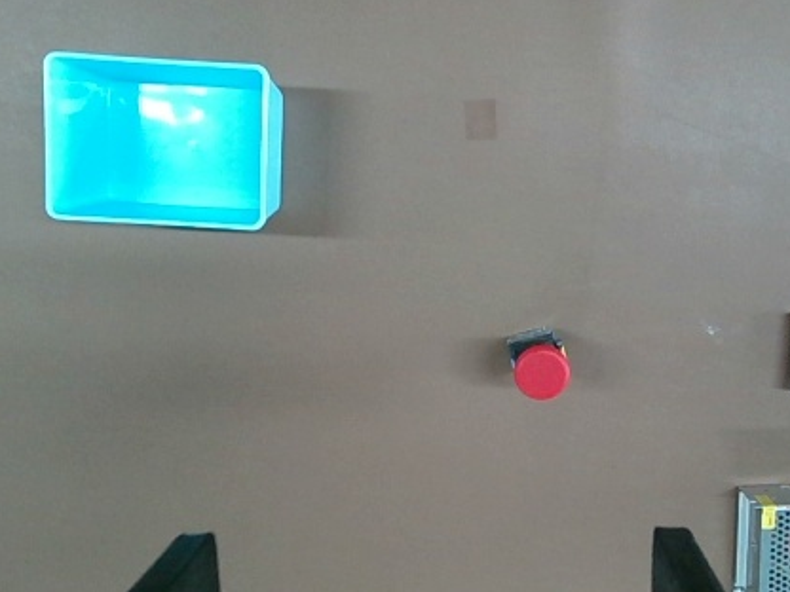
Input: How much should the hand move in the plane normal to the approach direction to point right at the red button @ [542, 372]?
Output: Shift 4.8 cm right and 3.9 cm down.
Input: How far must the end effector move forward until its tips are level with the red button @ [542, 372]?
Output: It's 34.2 cm.
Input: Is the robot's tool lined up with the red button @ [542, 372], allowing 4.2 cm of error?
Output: no
